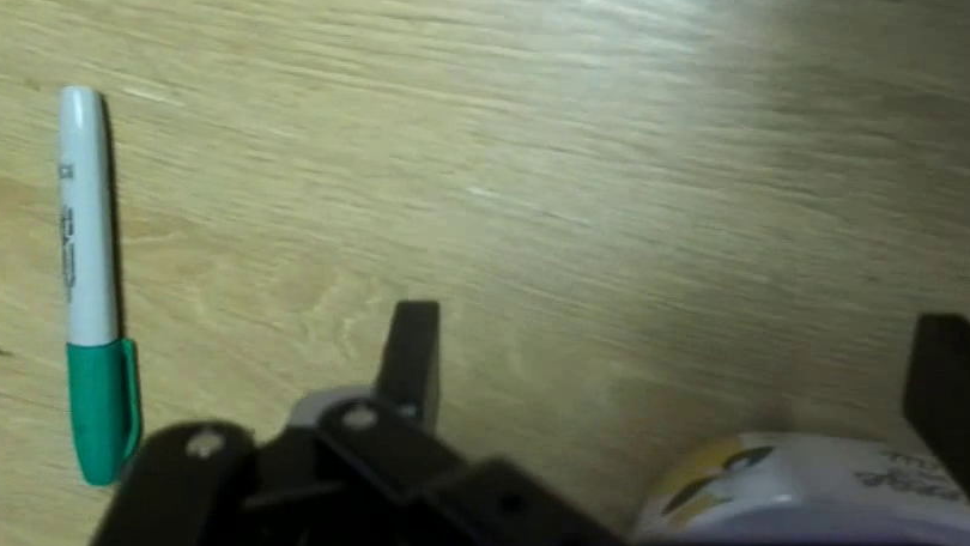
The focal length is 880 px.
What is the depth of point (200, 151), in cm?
29.9
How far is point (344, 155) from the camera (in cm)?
29.3
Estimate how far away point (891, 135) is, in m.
0.270
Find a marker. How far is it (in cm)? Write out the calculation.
Pixel: (98, 352)
Edge pixels: (84, 88), (109, 483)
Apparent size = √((109 - 84)² + (483 - 88)²) = 396 px
True size ≈ 13.9 cm
Depth = focal length × true size / apparent size = 880 × 13.9 / 396 = 30.9 cm
